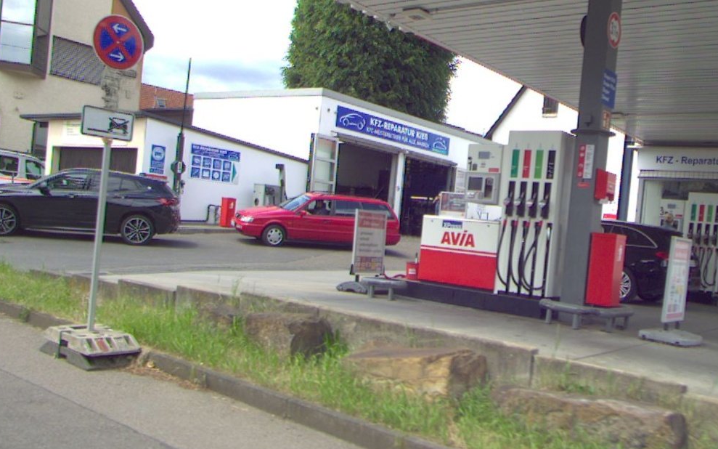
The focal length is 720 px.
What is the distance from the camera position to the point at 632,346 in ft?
22.6

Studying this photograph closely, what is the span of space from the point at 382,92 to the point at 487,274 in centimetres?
2974

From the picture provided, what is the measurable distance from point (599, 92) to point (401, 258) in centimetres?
1256

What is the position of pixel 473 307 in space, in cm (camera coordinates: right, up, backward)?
(146, -101, -887)

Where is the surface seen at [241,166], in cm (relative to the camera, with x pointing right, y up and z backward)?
(-350, 171, -2281)

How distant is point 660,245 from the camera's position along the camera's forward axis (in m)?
11.9

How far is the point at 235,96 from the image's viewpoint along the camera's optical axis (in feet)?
92.3

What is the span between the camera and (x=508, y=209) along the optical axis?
866 cm

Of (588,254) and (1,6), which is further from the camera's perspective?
(1,6)

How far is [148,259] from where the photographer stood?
14505 millimetres

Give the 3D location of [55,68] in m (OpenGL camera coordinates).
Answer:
(-11.65, 5.81, -30.13)

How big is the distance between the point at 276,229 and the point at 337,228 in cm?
162

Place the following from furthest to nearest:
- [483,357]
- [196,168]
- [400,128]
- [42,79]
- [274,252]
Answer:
1. [42,79]
2. [400,128]
3. [196,168]
4. [274,252]
5. [483,357]

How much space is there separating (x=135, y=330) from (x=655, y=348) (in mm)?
4891

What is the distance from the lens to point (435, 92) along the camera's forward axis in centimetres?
3938

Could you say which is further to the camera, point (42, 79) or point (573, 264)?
point (42, 79)

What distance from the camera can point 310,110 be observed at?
25.3m

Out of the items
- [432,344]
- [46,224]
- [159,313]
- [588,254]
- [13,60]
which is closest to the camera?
[432,344]

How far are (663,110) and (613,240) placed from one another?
26.3 ft

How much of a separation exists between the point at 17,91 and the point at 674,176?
23.8 meters

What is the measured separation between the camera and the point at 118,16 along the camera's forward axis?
6020 mm

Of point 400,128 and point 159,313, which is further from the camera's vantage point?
point 400,128

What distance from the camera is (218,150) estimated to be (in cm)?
2224
